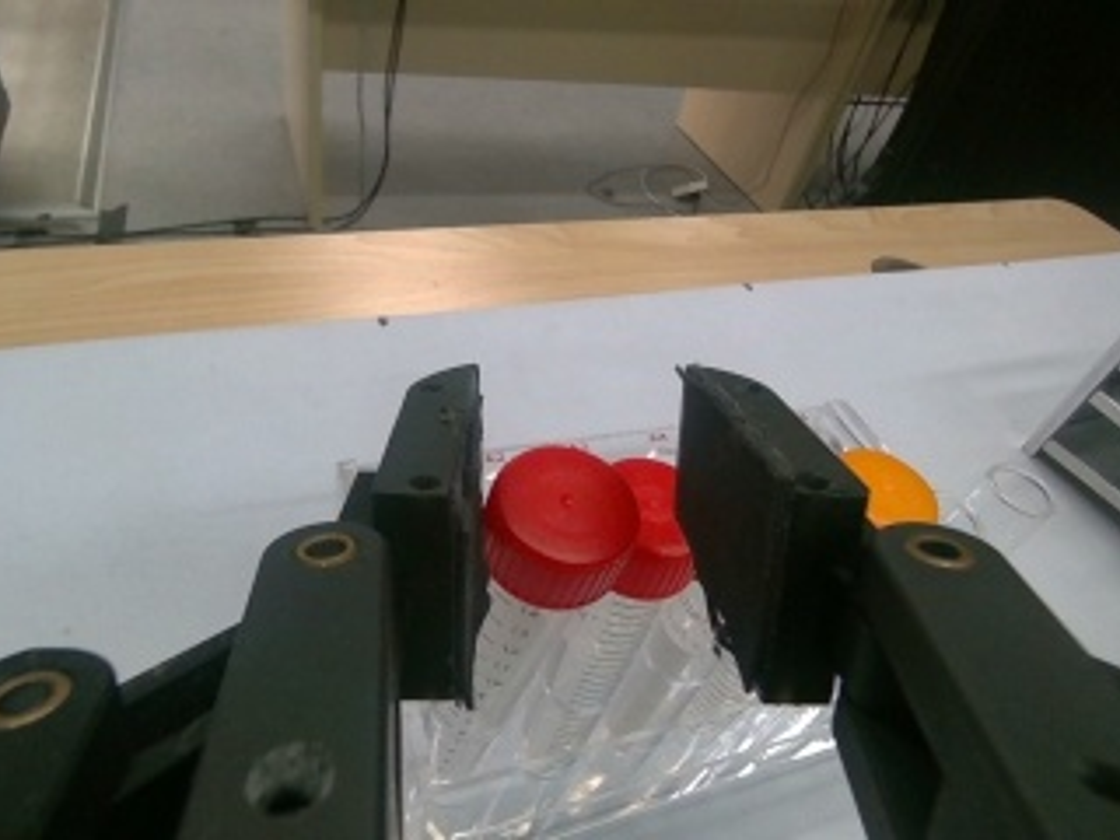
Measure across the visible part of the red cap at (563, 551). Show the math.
Actual span ≈ 2.2 cm
Endpoints: (563, 449), (563, 607)
Span in the image = 607 − 449 = 158 px
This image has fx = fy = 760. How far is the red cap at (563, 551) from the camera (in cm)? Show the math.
Depth = focal length × actual span / span in the image = 760 × 2.2 / 158 = 10.6 cm
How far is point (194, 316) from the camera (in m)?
0.356
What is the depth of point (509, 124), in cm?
208.7
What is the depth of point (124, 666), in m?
0.215
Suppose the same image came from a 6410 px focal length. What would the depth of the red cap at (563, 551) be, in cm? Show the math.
Depth = focal length × actual span / span in the image = 6410 × 2.2 / 158 = 89.3 cm
